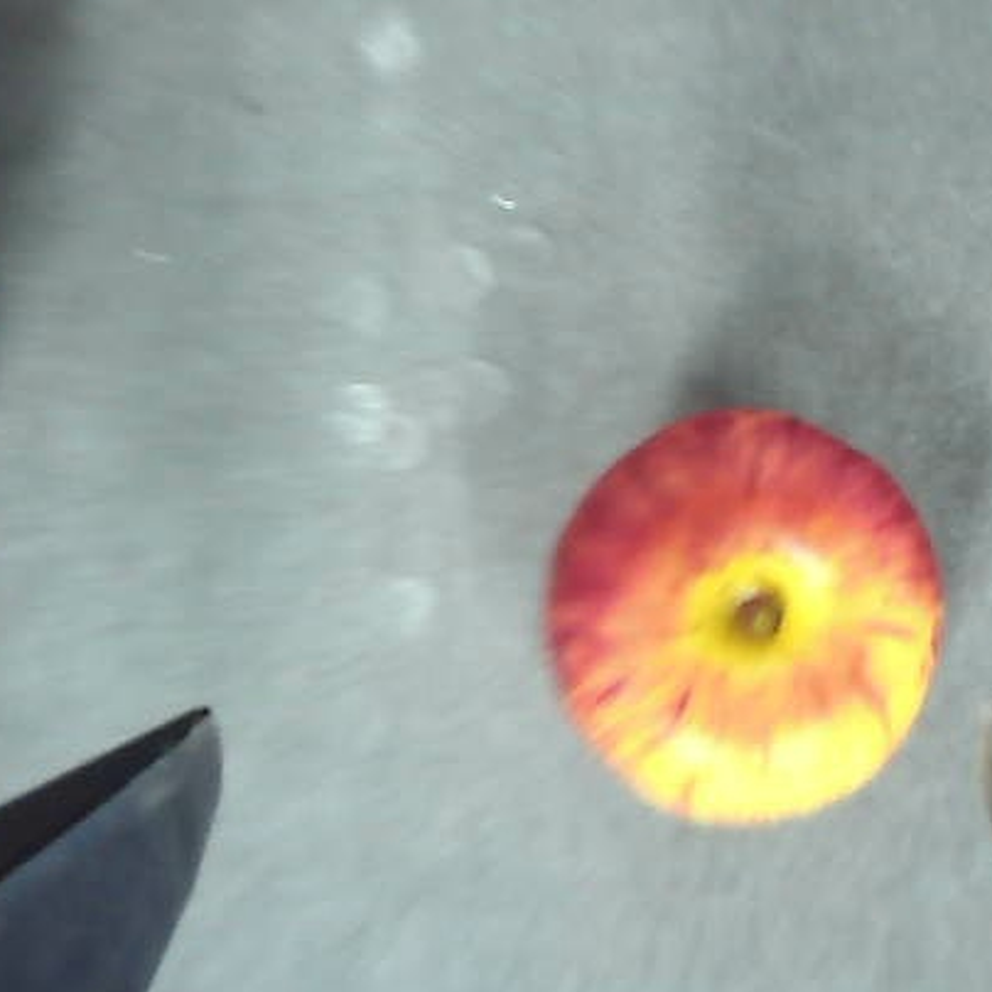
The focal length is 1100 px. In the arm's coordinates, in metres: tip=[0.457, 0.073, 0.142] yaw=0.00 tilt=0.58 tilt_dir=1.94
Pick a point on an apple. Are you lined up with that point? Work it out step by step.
Apple: pixel (747, 615)
Where the gripper would land: (684, 730)
Offset right in the image: about 0.011 m
Offset up in the image: about 0.019 m
Image right, in the arm's axes = (cos(yaw), sin(yaw)) = (cos(0.00), sin(0.00)) = (1.000, 0.000)
Image up, in the arm's axes = (-sin(yaw), cos(yaw)) = (0.000, 1.000)
Move = offset right * image right + offset up * image up = 0.011 * (1.000, 0.000) + 0.019 * (0.000, 1.000) = (0.011, 0.019) m
New position = tip + move = (0.457, 0.073) + (0.011, 0.019) = (0.468, 0.092) m
Distance to move = sqrt(0.011^2 + 0.019^2) = 0.022 m
Lined up (within 0.02 m)? 0.022 >= 0.02, so no
